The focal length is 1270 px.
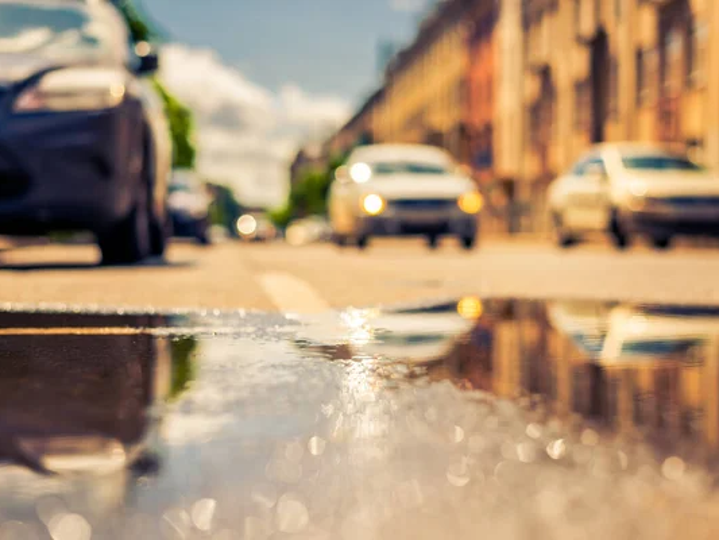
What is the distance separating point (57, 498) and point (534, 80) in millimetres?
49648

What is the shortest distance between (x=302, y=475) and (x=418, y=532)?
487mm

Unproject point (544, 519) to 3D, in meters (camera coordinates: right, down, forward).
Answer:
(0.32, 0.43, 2.21)

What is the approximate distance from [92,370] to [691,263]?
10.6m

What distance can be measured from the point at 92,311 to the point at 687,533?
15.5ft

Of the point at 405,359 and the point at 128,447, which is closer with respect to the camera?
the point at 128,447

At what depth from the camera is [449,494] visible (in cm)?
241

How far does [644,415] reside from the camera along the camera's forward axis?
10.9ft

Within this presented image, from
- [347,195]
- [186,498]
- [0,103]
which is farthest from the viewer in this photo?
[347,195]

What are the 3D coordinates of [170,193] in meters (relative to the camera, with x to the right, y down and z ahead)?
(-3.81, -1.54, 25.65)

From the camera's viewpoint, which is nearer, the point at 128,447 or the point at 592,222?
the point at 128,447

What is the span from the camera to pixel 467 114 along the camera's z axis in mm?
65634

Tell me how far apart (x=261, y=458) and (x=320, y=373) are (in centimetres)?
134

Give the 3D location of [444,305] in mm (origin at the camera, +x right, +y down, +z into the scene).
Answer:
(474, 199, 7087)

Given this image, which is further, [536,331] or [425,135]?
[425,135]

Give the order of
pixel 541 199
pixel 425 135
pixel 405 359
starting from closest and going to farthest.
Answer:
pixel 405 359, pixel 541 199, pixel 425 135

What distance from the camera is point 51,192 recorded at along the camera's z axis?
31.3 feet

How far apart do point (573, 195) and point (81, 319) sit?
628 inches

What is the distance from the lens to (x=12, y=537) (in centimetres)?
209

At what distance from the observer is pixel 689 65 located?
1255 inches

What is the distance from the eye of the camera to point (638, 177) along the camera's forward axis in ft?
63.3

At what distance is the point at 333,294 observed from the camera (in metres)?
7.92

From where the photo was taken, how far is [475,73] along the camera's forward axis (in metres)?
64.2
